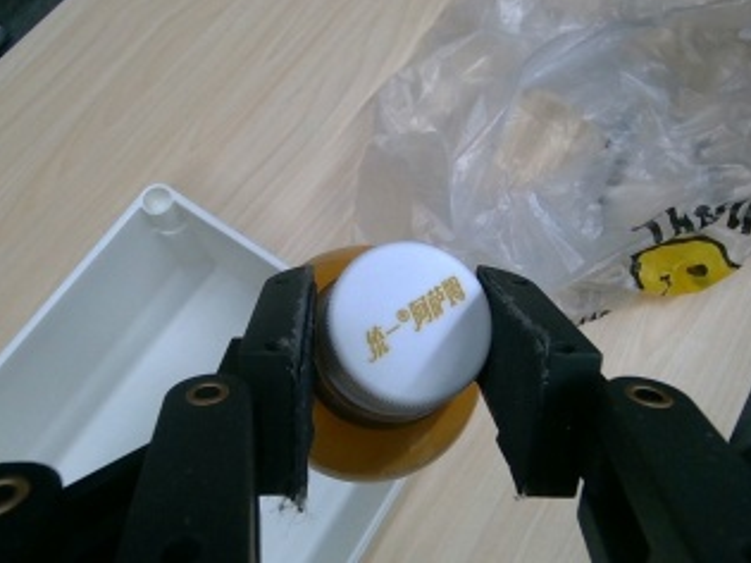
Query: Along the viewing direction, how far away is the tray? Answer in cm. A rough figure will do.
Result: 34 cm
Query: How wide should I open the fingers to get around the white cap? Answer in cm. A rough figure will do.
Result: 3 cm
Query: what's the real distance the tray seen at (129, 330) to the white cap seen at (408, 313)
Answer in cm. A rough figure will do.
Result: 30 cm
